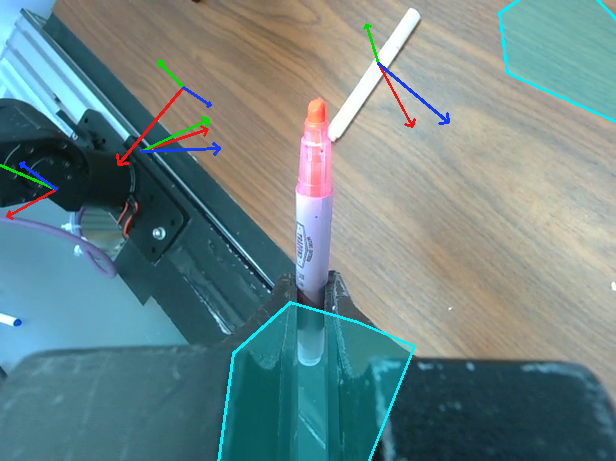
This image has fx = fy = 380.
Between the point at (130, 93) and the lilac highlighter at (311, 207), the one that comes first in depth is the lilac highlighter at (311, 207).
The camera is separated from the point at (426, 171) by 31cm.
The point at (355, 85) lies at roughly 33cm from the camera.
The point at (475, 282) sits 30cm from the camera.
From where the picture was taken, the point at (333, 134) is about 33cm away.
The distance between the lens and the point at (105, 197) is 38cm.
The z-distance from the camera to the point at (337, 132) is 33cm.
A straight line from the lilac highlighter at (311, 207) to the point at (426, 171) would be 23cm long.
